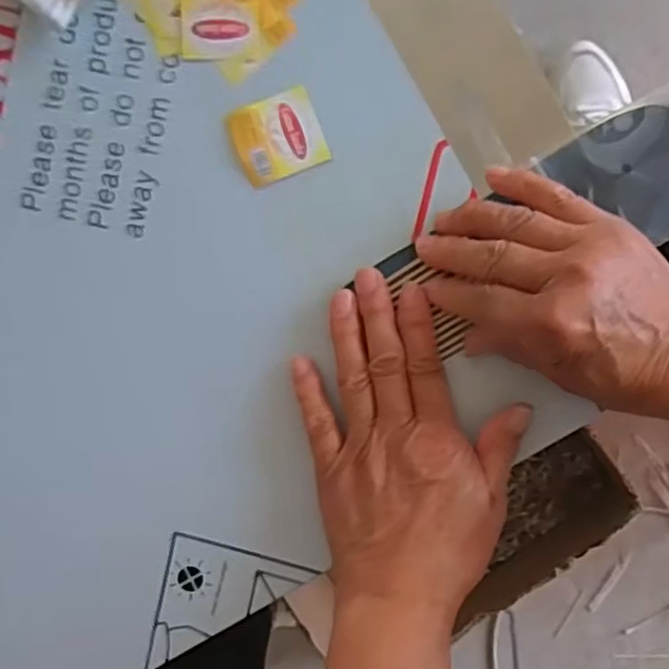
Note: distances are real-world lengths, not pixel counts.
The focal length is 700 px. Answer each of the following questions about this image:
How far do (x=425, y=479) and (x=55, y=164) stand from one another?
0.253 m

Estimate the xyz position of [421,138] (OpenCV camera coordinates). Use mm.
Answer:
(47, -96, 368)

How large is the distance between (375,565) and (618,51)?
2.276 ft

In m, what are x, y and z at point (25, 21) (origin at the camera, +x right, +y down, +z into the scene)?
(-0.150, -0.153, 0.414)

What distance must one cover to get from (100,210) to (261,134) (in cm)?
9.4

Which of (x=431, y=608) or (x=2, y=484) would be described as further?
(x=2, y=484)

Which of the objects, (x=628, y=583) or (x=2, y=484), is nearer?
(x=2, y=484)

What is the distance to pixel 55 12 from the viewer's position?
394 mm

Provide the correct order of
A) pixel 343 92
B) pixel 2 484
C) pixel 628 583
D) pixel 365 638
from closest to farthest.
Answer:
1. pixel 365 638
2. pixel 343 92
3. pixel 2 484
4. pixel 628 583

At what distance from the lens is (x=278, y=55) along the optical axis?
387mm

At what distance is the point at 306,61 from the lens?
384mm

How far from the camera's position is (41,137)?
0.411 meters

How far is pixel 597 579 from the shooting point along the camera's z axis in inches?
29.33

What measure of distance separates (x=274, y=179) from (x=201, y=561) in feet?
0.676

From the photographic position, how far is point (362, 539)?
0.322 m

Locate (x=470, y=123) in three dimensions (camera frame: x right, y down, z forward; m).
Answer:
(0.071, -0.103, 0.366)

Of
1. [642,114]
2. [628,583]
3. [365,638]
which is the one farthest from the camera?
[628,583]

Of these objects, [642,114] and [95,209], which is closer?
[642,114]

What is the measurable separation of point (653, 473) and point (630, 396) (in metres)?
0.532

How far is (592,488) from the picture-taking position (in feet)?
2.447

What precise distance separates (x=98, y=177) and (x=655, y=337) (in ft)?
0.965

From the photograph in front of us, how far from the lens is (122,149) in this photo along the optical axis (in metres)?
0.403

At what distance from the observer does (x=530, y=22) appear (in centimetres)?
79.6
